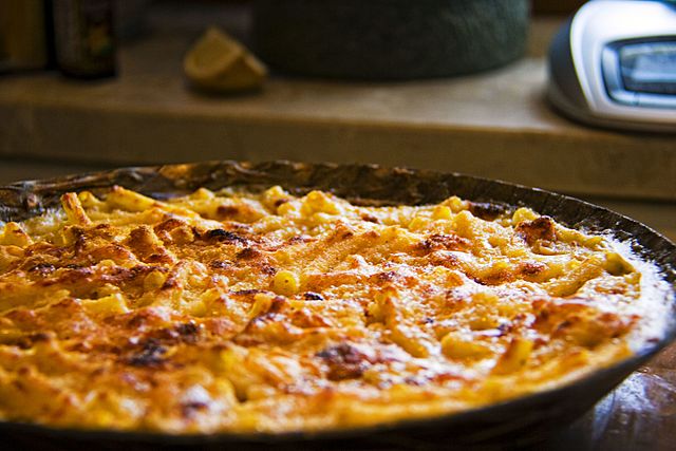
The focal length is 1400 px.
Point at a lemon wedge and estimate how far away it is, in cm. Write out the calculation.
Location: (223, 64)
Opposite edges: (187, 53), (265, 77)
Apparent span = sqrt((265 - 187)^2 + (77 - 53)^2) = 82 px
True span ≈ 6.3 cm
Distance from the camera = focal length * true span / apparent span = 1400 * 6.3 / 82 = 107.6 cm
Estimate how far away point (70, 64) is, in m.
1.11
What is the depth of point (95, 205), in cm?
68.4
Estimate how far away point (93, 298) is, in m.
0.60
